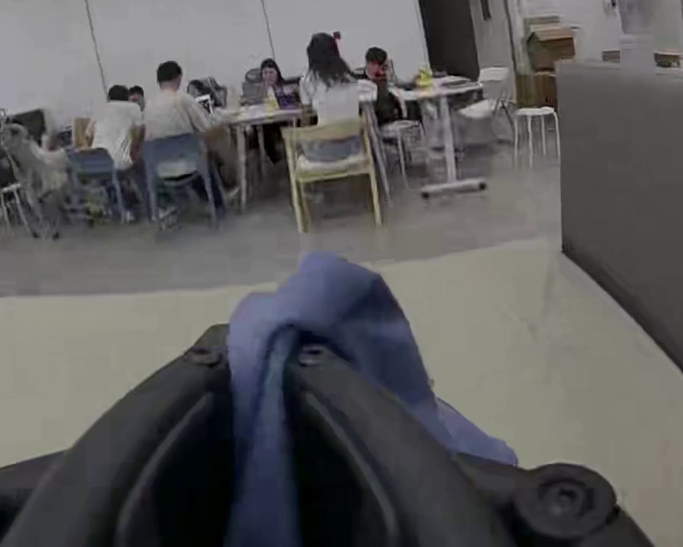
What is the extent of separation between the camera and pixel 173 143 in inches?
103.97

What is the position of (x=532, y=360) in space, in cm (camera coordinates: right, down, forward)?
(39.1, 19.4, 82.7)

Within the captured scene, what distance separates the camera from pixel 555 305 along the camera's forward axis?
37.73 inches

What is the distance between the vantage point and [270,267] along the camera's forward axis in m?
2.475

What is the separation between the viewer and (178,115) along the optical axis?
2634 millimetres

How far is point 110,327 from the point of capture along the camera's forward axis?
1.123m

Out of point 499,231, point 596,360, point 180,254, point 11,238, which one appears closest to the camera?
point 596,360

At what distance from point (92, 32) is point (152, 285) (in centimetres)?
477.5

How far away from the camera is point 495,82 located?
11.879ft

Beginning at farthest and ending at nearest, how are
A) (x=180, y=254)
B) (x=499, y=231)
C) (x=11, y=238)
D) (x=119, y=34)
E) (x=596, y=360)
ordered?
(x=119, y=34) → (x=11, y=238) → (x=180, y=254) → (x=499, y=231) → (x=596, y=360)

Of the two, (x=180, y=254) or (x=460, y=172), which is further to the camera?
(x=460, y=172)

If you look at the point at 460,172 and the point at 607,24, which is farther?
the point at 607,24

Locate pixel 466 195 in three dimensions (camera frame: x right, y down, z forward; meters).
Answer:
(0.926, -0.529, 3.018)

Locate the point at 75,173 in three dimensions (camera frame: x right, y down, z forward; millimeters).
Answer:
(-2151, -732, 2895)

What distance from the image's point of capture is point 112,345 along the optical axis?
1.036 metres

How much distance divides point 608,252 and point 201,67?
18.305 ft

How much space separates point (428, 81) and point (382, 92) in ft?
2.194

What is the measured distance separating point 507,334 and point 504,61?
6203 mm

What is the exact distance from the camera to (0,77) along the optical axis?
185.07 inches

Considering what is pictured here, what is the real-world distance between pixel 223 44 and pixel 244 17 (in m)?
0.473

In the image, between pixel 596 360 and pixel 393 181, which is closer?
pixel 596 360

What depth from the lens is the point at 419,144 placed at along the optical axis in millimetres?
4291

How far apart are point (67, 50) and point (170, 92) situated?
396.2 centimetres
